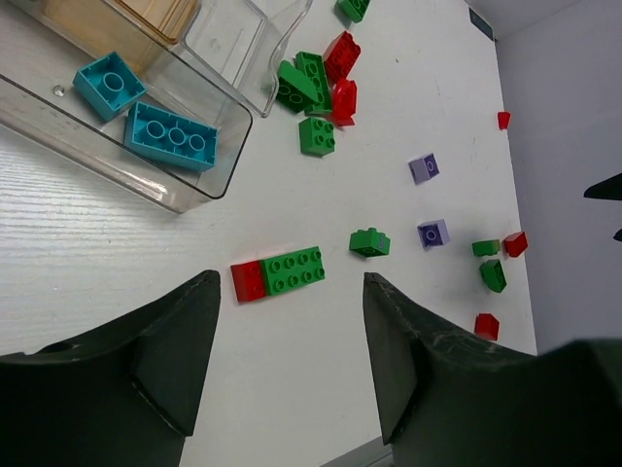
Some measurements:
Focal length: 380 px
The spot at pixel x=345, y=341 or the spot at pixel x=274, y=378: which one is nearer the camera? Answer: the spot at pixel x=274, y=378
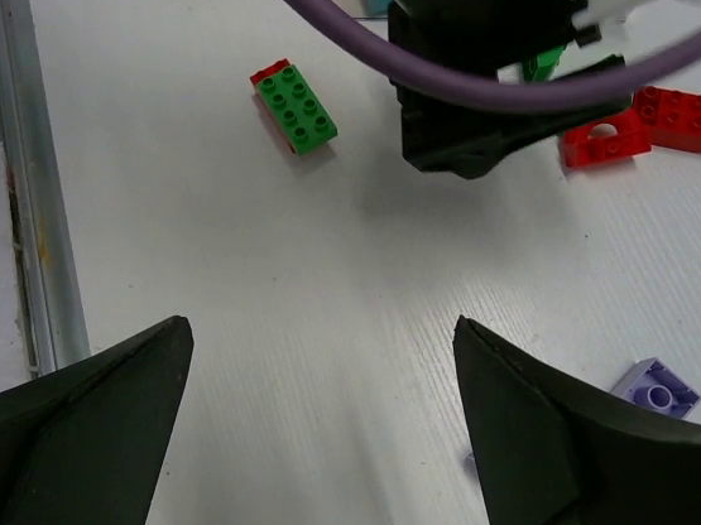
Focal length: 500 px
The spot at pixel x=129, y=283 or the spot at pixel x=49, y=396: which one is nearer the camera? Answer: the spot at pixel x=49, y=396
